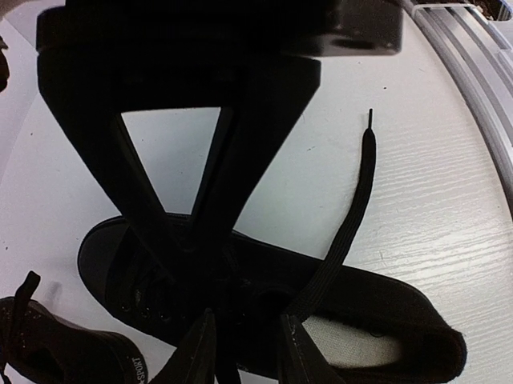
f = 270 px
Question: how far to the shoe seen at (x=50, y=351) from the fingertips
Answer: 15.8 centimeters away.

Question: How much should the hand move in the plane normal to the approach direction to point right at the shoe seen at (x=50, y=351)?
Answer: Go 13.9 centimeters left and 7.4 centimeters down.

